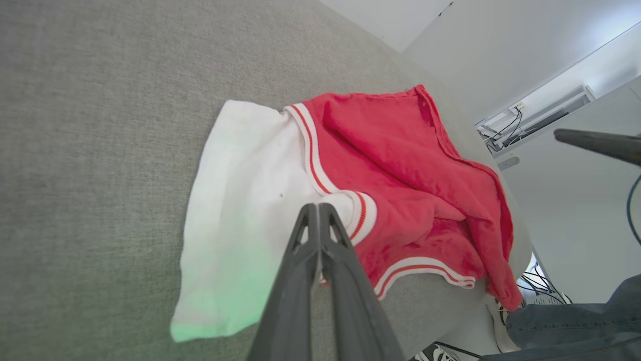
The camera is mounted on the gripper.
| point [533, 299] compared to point [219, 65], nearer | point [219, 65] |
| depth of point [92, 188] (inches) | 4 |
| Distance (point [533, 299], point [103, 239]) (inches) | 51 |
